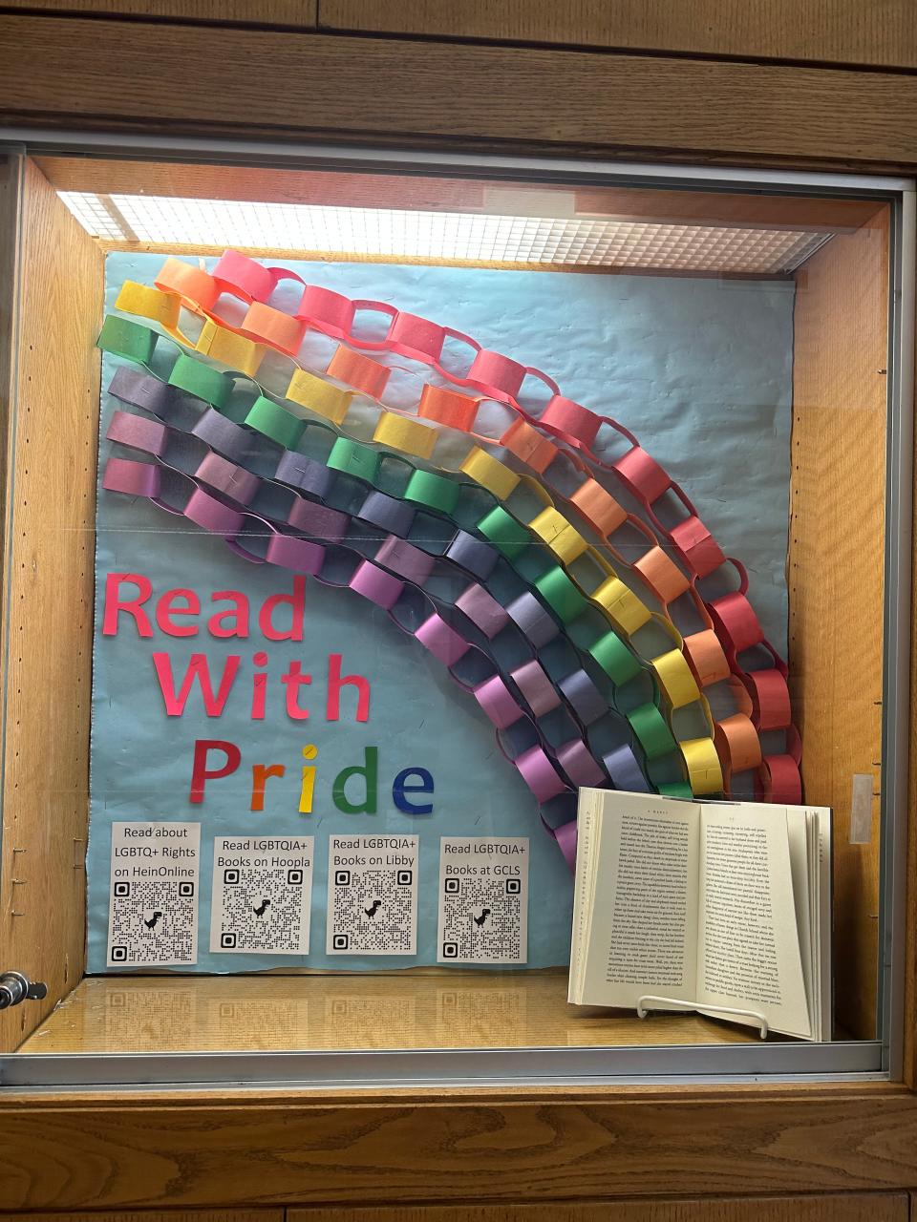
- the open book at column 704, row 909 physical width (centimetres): 31
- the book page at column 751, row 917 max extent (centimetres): 26
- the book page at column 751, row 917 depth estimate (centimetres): 180
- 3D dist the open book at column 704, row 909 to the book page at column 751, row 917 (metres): 0.05
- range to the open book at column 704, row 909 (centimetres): 181
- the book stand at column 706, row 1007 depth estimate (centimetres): 179
